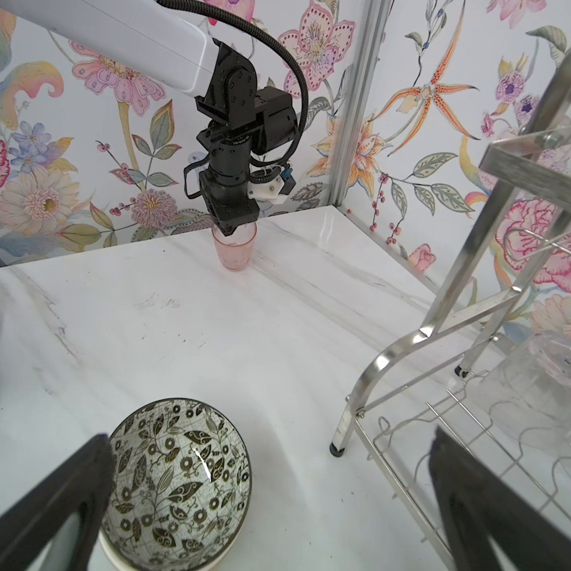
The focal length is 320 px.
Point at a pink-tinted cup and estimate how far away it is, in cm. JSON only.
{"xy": [237, 245], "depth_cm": 55.6}
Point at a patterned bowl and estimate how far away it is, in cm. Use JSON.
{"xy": [176, 512], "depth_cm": 27.0}
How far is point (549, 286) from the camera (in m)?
0.480
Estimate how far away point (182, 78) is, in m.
0.312
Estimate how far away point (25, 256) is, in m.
0.605
